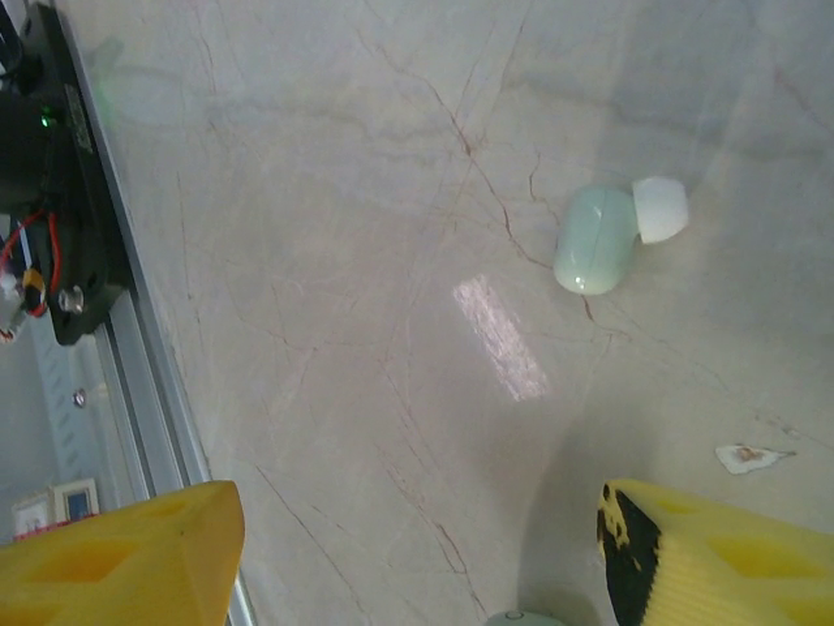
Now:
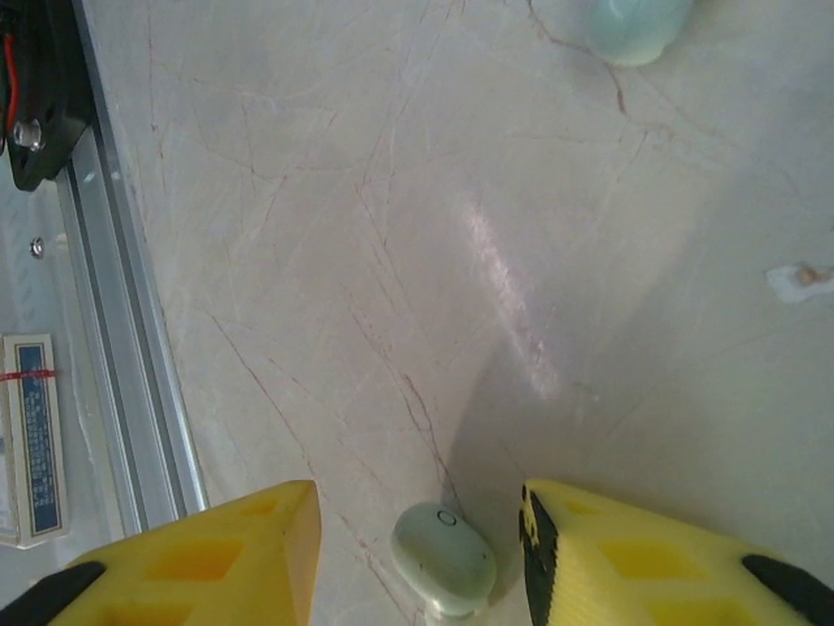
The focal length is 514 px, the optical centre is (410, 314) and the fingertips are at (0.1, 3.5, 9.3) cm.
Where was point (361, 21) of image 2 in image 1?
[372, 228]
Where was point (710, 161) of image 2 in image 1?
[661, 361]
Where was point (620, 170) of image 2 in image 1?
[595, 363]
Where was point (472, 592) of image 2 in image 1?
out of view
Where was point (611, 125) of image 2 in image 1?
[583, 328]
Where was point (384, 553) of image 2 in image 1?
out of view
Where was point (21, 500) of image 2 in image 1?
out of view
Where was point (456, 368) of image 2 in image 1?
[482, 519]
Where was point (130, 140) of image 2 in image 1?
[168, 305]
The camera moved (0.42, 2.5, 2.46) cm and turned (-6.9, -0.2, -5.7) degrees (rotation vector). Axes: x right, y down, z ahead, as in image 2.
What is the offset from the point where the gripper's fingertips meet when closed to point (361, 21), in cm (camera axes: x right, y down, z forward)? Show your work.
Match in image 1: (372, 228)
Lens distortion: small
With the camera's turn undone = (372, 228) rotated by (6.9, 0.2, 5.7) degrees = (385, 159)
Shift in y = 159 - 21 = 138 px
Pixels from centre = 159 - 314 = -155 px
Depth = (focal length · move down - pixels from centre · move ahead) / shift = (514 · 2.5 - (-155) · 2.46) / 138 = (1285 - (-381.3)) / 138 = 1666.3 / 138 = 12.1 cm
Right of the camera = (x - centre x) · depth / focal length = (361 - 410) · 12.1 / 514 = -1.2 cm
Down from the camera = (y - centre y) · depth / focal length = (21 - 314) · 12.1 / 514 = -6.9 cm
From the fingertips = (right, down, depth) - fingertips = (-1.2, -6.9, 12.1) - (0.1, 3.5, 9.3) = (-1.3, -10.4, 2.8) cm
Between the fingers? no
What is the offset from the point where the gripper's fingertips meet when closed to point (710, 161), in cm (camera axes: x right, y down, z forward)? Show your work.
Match in image 1: (661, 361)
Lens distortion: small
With the camera's turn undone = (661, 361) rotated by (6.9, 0.2, 5.7) degrees = (659, 324)
Shift in y = 324 - 161 = 163 px
Pixels from centre = 324 - 314 = 10 px
Depth = (focal length · move down - pixels from centre · move ahead) / shift = (514 · 2.5 - 10 · 2.46) / 163 = (1285 - 24.6) / 163 = 1260.4 / 163 = 7.7 cm
Right of the camera = (x - centre x) · depth / focal length = (710 - 410) · 7.7 / 514 = 4.5 cm
Down from the camera = (y - centre y) · depth / focal length = (161 - 314) · 7.7 / 514 = -2.3 cm
From the fingertips = (right, down, depth) - fingertips = (4.5, -2.3, 7.7) - (0.1, 3.5, 9.3) = (4.4, -5.8, -1.6) cm
Between the fingers? no
